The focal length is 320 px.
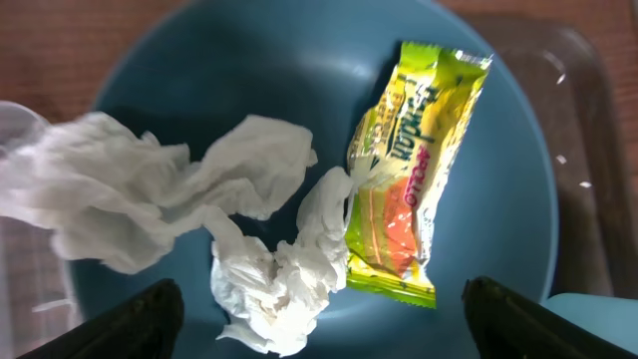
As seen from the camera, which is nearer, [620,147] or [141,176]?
[141,176]

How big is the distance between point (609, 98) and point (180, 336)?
0.301 m

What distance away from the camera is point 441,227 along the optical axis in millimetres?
184

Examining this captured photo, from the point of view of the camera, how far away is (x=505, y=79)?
153 mm

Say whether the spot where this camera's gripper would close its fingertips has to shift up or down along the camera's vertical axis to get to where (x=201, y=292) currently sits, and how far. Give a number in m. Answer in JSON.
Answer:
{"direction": "down", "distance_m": 0.020}

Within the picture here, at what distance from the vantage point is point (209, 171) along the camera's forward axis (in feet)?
0.429

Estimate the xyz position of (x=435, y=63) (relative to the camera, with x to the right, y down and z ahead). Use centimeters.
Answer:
(5.5, -5.7, 15.7)

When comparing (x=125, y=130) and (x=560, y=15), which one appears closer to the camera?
(x=125, y=130)

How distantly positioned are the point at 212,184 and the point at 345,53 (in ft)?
0.312

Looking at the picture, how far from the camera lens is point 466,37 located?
151mm

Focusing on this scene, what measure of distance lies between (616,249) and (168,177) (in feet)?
0.913

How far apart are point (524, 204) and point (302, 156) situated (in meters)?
0.110

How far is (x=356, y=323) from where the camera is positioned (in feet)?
0.571

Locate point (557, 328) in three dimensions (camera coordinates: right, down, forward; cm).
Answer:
(4.6, 2.9, 6.3)

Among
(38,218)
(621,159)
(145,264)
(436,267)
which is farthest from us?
(621,159)

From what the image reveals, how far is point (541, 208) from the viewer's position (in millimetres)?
151

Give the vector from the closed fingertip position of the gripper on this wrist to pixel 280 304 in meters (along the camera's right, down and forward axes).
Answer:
(-0.017, 0.020, 0.044)

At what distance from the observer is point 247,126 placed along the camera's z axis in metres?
0.140

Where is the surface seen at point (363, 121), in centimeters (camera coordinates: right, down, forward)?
(2.2, -3.2, 17.5)

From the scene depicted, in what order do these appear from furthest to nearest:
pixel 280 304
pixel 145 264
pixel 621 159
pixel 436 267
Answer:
pixel 621 159 > pixel 436 267 > pixel 280 304 > pixel 145 264

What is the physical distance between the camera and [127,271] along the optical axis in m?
0.115

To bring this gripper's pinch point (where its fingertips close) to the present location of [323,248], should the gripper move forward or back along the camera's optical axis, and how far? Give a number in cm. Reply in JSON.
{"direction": "forward", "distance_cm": 5.1}

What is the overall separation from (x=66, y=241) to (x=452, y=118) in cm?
16.3

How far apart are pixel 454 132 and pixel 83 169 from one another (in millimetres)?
154

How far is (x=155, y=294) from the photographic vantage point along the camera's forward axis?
0.081 meters

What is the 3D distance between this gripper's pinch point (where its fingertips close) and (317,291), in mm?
52

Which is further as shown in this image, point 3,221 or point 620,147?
point 620,147
